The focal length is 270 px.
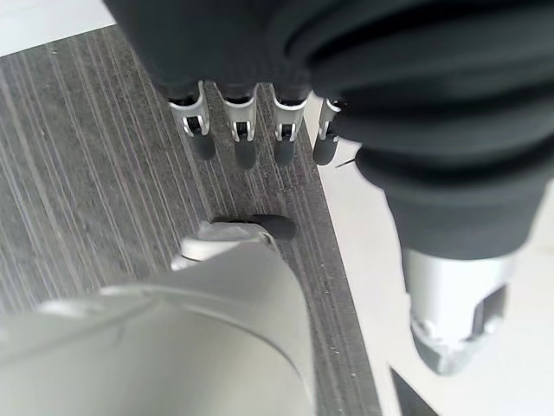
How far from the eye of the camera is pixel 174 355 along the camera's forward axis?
0.107 metres

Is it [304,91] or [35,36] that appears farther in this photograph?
[35,36]

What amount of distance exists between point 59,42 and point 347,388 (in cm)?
97.5

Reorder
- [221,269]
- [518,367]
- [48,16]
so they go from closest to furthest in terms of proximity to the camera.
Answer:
[221,269], [518,367], [48,16]

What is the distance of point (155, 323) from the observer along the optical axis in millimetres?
122

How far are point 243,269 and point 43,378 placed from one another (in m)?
0.112

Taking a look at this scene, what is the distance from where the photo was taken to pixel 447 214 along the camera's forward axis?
0.049 meters

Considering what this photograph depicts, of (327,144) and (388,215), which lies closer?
(327,144)

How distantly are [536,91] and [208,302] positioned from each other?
0.449 ft

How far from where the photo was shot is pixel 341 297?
640 millimetres

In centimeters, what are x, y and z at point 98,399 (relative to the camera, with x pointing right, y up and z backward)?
(-6.2, -6.0, -9.1)

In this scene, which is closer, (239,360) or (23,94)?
(239,360)

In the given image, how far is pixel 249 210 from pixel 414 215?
0.559 metres

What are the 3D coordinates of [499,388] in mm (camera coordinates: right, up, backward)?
(220, -170, -271)

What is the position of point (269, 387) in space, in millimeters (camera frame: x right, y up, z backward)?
(-6, -71, -116)

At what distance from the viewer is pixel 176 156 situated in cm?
57.7

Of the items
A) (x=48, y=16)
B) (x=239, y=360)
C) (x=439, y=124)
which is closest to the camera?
(x=439, y=124)

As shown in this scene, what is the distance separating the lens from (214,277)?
0.540 ft

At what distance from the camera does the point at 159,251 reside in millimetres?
579

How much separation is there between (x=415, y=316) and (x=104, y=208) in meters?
0.639

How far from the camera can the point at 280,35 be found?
0.180 ft

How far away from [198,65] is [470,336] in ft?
0.316

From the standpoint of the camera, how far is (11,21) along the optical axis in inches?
17.80
